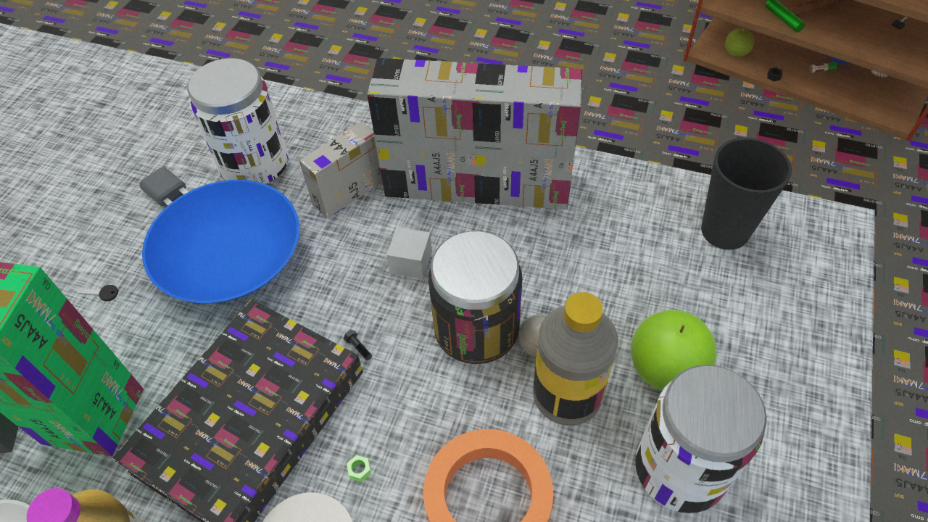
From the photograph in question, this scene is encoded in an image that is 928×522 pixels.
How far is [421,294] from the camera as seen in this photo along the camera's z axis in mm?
784

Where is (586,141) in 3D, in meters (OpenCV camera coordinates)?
(0.298, -0.291, 1.798)

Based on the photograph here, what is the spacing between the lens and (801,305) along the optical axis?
30.04 inches

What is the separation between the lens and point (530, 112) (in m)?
0.733

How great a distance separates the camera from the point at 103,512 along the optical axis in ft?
1.757

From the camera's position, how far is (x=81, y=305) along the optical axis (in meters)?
0.789

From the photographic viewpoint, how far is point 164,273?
784 millimetres

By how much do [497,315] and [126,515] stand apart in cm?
33.6

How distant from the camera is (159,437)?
0.660 m

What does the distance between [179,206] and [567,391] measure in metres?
0.481

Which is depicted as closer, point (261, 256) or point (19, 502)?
point (19, 502)

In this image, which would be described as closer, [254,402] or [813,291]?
[254,402]

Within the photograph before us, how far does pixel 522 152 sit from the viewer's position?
2.561ft

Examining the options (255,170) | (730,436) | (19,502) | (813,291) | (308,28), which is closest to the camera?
(730,436)

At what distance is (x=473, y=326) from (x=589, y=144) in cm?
121.0

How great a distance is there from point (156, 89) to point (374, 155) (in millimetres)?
363

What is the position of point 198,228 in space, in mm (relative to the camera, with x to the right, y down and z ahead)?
(-301, -37, 834)
